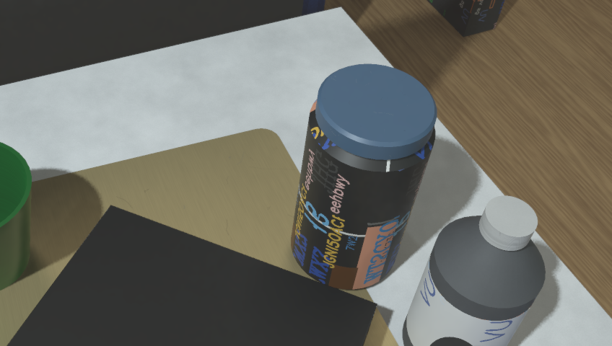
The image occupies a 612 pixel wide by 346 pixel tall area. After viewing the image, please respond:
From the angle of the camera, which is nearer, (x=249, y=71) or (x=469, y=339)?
(x=469, y=339)

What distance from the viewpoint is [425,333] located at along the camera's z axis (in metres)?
0.484

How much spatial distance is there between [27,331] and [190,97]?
27.6cm

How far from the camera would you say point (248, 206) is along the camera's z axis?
0.589m

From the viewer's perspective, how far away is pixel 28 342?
17.66 inches

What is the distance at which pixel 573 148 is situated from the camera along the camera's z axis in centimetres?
171.0

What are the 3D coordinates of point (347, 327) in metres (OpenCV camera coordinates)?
(0.027, 0.099, 0.479)

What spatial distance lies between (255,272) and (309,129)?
4.17 inches

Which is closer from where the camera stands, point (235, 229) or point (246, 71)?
point (235, 229)

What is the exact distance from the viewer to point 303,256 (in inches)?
21.11

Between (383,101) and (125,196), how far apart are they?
9.20 inches

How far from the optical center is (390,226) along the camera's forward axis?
494 mm

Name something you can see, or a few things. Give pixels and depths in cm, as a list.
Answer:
- jar (361, 173): 44.8 cm

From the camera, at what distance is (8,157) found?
50.4 cm

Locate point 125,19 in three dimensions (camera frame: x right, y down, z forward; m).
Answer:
(-0.188, -0.160, 0.781)

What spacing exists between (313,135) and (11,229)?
19.9 cm

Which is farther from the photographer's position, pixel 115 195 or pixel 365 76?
pixel 115 195

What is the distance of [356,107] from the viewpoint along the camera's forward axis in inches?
17.79
